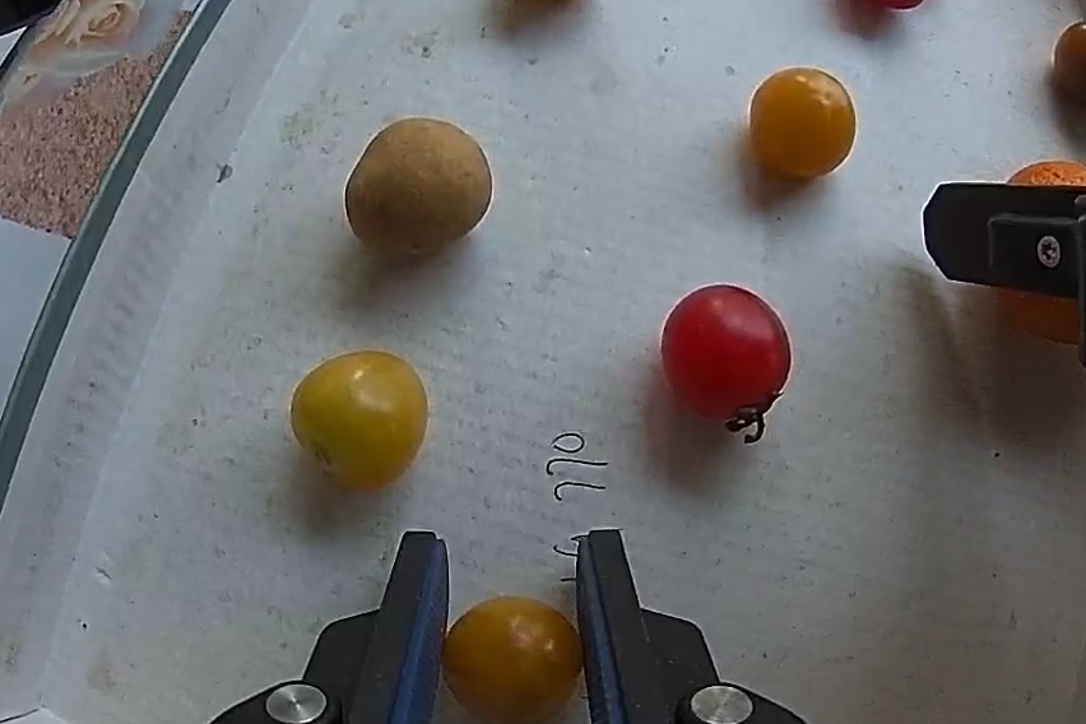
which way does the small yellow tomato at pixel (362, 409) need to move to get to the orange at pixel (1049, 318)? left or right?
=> right
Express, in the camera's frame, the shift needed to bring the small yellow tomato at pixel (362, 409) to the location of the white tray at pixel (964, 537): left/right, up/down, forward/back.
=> right by 4.4 inches; down by 1.1 inches; forward by 0.5 inches
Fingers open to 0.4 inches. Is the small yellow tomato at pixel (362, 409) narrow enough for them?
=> nope
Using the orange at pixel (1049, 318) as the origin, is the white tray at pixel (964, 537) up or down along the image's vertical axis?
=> down
